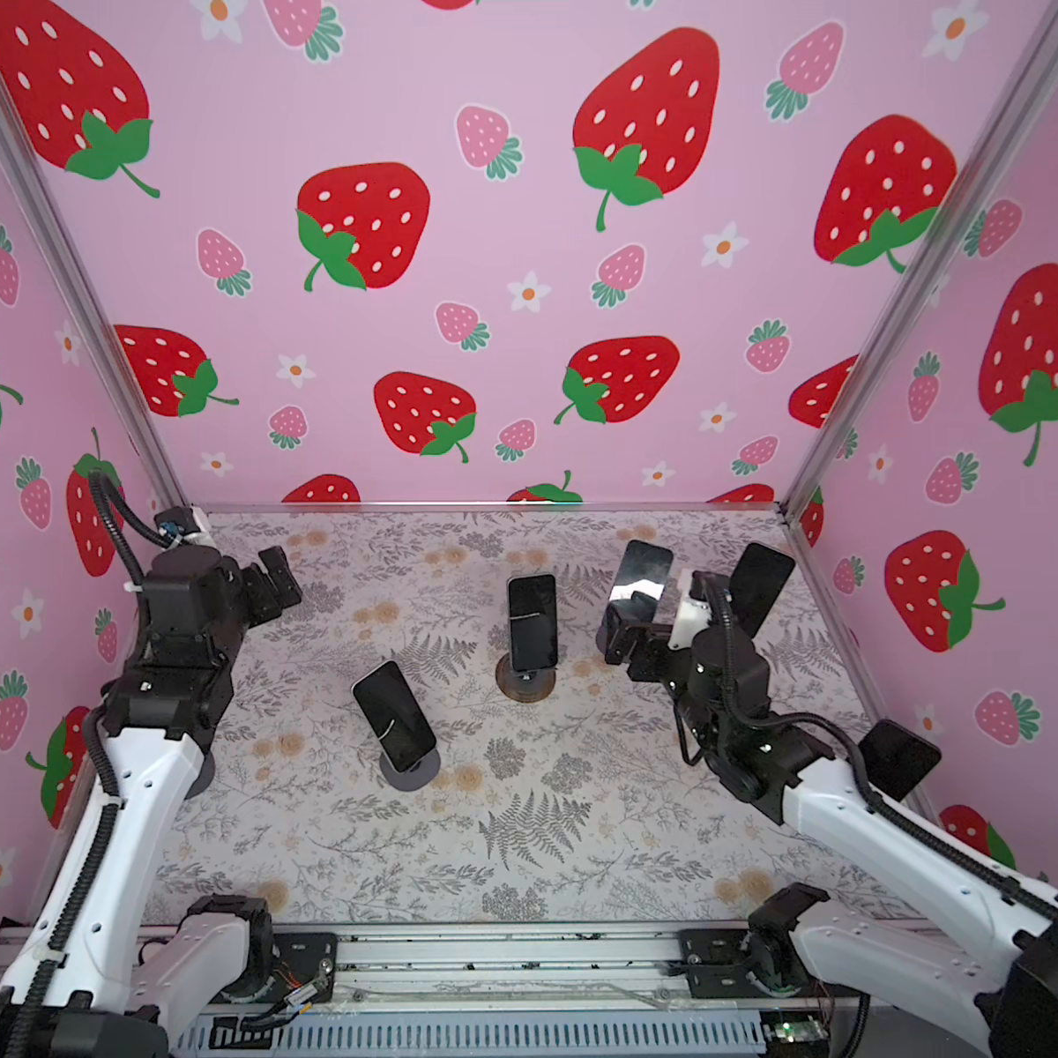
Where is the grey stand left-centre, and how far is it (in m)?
(411, 778), 0.899 m
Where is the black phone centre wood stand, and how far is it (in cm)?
(532, 601), 90.9 cm
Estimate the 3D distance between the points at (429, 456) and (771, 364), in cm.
59.0
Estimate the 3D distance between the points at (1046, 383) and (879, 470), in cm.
30.5
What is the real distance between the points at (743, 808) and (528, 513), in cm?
62.0
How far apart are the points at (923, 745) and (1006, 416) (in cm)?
42.4
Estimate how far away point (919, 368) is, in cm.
94.5
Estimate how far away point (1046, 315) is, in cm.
73.0
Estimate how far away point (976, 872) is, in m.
0.460
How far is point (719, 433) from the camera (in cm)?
115.3
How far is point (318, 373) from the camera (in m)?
1.061
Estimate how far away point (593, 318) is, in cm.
98.2
